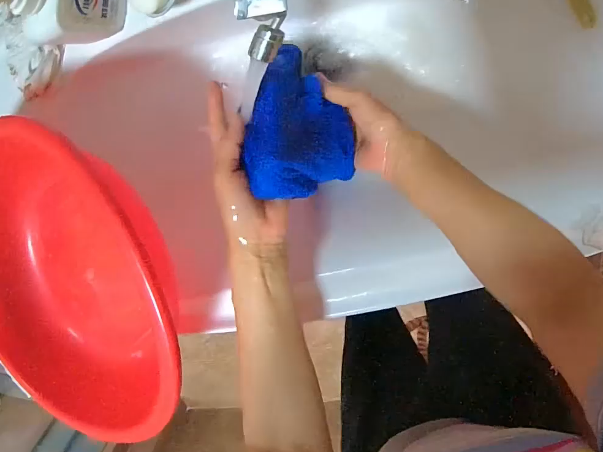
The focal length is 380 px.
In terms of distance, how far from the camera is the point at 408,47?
448 mm

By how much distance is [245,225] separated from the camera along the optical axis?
1.095ft

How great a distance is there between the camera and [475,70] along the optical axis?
0.411 m

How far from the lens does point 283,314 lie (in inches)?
13.24

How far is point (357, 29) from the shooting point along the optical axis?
455 mm

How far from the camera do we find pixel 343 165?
0.387 meters
